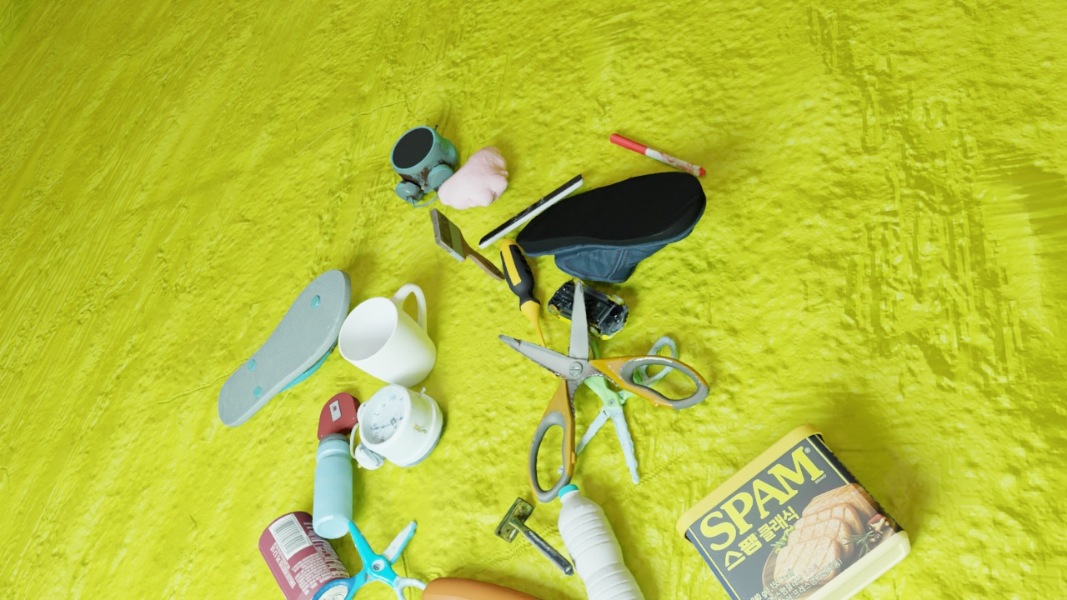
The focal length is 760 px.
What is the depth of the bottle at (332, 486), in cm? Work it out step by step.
Edge pixels: (332, 434), (332, 538)
Actual span across the view: about 11.5 cm
Span in the image = 538 - 434 = 104 px
Depth = focal length * actual span / span in the image = 760 * 11.5 / 104 = 84.0 cm
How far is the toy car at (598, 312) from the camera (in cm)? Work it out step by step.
Edge pixels: (555, 291), (624, 325)
Actual span across the view: about 8.1 cm
Span in the image = sqrt((624 - 555)^2 + (325 - 291)^2) = 77 px
Depth = focal length * actual span / span in the image = 760 * 8.1 / 77 = 79.9 cm
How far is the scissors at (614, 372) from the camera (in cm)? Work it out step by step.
Edge pixels: (530, 486), (700, 374)
Actual span across the view: about 19.6 cm
Span in the image = sqrt((700 - 530)^2 + (486 - 374)^2) = 204 px
Depth = focal length * actual span / span in the image = 760 * 19.6 / 204 = 73.0 cm
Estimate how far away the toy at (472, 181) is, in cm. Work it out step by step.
Edge pixels: (443, 204), (499, 151)
Actual span across the view: about 9.8 cm
Span in the image = sqrt((499 - 443)^2 + (204 - 151)^2) = 77 px
Depth = focal length * actual span / span in the image = 760 * 9.8 / 77 = 96.7 cm
